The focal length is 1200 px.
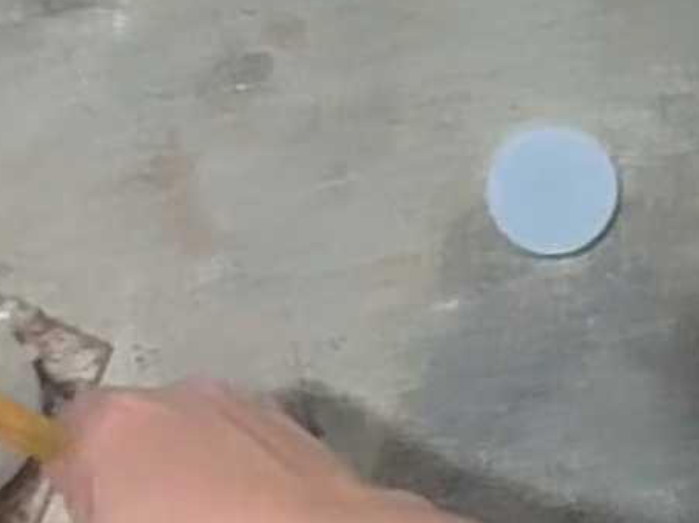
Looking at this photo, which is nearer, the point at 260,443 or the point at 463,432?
the point at 260,443

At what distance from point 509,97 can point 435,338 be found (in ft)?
0.308

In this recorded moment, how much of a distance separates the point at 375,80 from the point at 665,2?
0.110 metres

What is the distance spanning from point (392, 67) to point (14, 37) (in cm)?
13.8

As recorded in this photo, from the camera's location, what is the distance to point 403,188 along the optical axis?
450 mm

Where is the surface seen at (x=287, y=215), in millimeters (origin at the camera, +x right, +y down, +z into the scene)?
(-22, -17, 455)

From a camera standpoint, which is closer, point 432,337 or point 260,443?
point 260,443

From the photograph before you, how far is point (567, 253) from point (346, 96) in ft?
0.330

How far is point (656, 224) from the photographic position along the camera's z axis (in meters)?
0.439

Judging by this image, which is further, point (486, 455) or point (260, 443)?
point (486, 455)

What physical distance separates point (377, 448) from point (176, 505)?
0.534ft

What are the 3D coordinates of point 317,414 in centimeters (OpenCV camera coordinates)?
(-1.2, 5.8, 46.0)

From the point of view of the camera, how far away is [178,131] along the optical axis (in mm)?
456

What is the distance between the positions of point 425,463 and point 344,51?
15.7cm

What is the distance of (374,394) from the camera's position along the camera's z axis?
1.497 feet

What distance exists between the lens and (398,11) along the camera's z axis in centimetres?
44.5

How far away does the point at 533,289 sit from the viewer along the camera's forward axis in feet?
1.466

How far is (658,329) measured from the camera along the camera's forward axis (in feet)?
1.455

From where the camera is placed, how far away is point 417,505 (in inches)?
11.62

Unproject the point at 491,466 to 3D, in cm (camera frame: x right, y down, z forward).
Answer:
(5.4, 7.8, 45.3)

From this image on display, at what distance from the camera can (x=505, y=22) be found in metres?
0.440
